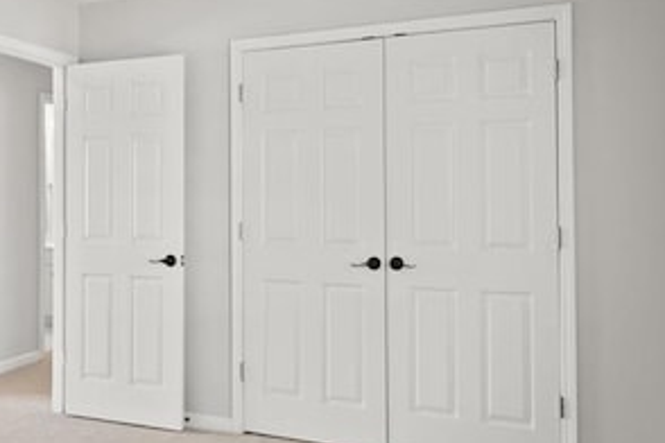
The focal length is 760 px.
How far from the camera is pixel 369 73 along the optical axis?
12.8 feet

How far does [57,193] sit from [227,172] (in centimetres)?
109

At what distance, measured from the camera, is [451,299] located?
3787 millimetres

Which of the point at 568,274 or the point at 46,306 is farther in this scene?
the point at 46,306

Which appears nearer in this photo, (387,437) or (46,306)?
(387,437)

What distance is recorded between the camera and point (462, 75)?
3.74 meters

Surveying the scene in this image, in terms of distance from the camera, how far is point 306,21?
4.02 metres

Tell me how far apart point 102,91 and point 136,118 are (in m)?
0.29

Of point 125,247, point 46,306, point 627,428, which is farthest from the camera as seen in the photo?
point 46,306

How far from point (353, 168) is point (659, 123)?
1.35m

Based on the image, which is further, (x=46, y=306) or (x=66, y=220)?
(x=46, y=306)

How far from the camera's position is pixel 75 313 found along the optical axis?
432 cm

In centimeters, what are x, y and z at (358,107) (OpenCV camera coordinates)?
(12, -58, 391)

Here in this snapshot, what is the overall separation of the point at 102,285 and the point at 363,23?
206 cm

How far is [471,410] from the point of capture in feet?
12.4

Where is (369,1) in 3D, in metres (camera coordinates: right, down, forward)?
(0.17, -1.12, 3.91)

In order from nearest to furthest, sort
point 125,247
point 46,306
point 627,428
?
point 627,428 → point 125,247 → point 46,306

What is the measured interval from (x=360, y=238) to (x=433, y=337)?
0.60 metres

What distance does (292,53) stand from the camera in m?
4.02

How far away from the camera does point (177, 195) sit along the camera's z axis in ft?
13.6

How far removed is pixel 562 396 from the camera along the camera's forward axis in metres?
3.64

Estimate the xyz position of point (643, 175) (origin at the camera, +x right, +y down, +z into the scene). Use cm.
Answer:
(133, -20, 355)

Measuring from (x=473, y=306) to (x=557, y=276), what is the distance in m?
0.39
